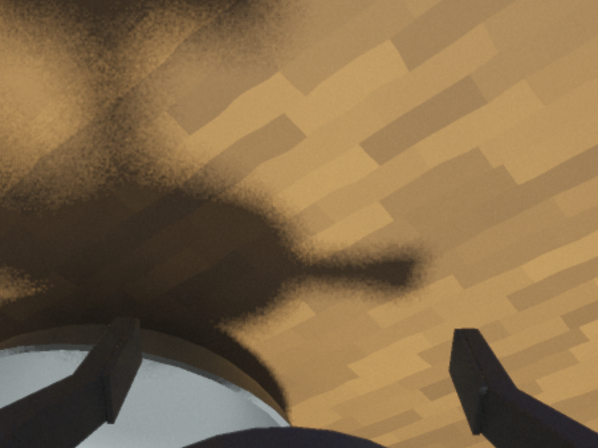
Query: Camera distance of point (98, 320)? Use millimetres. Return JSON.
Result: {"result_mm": 230}
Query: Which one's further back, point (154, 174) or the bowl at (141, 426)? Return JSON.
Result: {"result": "bowl at (141, 426)"}
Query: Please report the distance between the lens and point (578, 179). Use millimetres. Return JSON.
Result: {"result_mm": 182}
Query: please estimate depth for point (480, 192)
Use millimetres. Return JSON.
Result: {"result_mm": 186}
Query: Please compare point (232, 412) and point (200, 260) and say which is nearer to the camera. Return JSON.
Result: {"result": "point (200, 260)"}
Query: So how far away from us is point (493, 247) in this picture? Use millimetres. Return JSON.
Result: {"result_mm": 200}
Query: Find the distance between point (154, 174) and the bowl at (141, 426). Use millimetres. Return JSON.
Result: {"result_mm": 132}
